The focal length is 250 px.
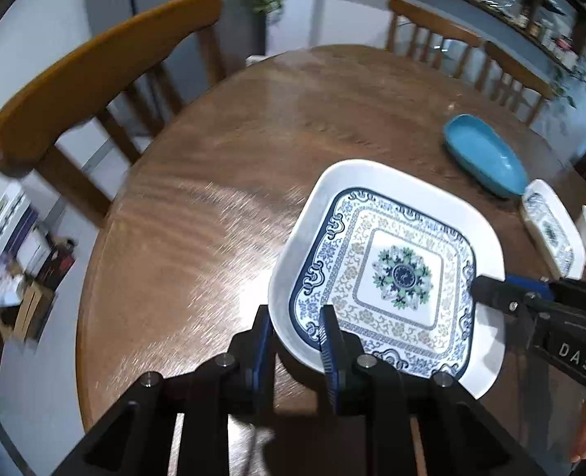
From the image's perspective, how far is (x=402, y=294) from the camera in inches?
5.38

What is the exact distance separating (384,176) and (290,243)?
3.15 inches

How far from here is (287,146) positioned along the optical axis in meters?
0.222

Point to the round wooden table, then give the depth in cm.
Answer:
(216, 194), 19.0 cm

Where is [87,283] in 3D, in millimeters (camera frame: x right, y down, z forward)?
(-161, 33, 146)

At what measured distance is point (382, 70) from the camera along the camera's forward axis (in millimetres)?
348

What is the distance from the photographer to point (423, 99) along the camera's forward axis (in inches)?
12.02

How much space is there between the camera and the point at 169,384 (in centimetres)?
6.6

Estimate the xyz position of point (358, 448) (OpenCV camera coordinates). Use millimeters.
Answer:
(38, 125, 107)

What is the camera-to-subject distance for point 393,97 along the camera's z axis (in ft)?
0.964

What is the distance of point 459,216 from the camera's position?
15.1 centimetres

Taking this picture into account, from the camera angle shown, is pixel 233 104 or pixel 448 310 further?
pixel 233 104

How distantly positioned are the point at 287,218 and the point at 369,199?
0.060m

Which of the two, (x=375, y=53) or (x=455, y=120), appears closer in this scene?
(x=455, y=120)

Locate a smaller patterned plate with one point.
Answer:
[553, 226]

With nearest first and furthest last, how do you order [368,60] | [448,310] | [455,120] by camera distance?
[448,310], [455,120], [368,60]

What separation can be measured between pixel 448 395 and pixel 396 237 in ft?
0.365

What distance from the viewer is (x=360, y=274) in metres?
0.141

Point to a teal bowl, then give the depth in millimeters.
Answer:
[483, 156], 238 millimeters

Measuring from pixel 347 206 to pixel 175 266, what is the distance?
4.79 inches
